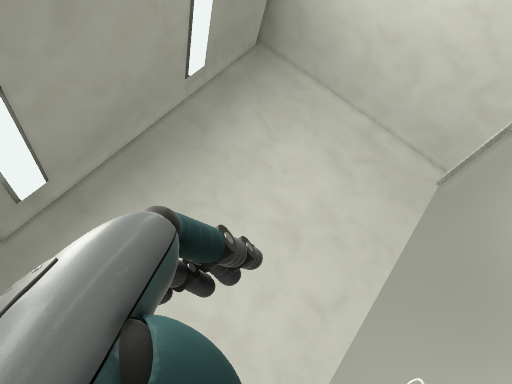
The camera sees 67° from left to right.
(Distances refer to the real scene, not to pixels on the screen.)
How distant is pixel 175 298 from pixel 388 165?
2997 millimetres

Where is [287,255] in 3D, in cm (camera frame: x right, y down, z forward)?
(32.2, 64.8, 392.3)

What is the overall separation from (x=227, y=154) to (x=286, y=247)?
124.2 cm

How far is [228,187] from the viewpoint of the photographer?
4.148 metres

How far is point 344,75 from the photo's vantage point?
4.874 metres

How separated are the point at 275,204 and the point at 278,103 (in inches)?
56.66

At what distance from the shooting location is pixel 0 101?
2406mm

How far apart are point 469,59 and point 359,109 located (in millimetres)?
1472

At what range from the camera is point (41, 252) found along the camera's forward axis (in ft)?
11.265

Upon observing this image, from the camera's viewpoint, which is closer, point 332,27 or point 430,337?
point 430,337

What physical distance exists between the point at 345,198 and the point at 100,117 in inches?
106.57

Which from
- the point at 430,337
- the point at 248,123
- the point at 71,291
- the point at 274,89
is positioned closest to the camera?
the point at 71,291

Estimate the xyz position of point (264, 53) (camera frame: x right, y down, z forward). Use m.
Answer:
(0.116, -1.889, 5.244)

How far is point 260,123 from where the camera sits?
4.656 meters

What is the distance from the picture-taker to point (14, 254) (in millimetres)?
3378

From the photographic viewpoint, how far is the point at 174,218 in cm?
14.4

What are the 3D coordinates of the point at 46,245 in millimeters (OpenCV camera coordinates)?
(-1892, 483, 3471)

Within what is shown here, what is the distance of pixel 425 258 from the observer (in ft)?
4.246

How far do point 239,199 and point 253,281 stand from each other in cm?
89.0

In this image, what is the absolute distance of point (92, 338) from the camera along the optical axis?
0.265 feet

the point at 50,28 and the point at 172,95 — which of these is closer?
the point at 50,28

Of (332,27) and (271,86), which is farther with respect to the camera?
(271,86)

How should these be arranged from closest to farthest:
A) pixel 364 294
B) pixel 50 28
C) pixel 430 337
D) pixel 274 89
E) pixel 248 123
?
pixel 430 337 → pixel 50 28 → pixel 364 294 → pixel 248 123 → pixel 274 89
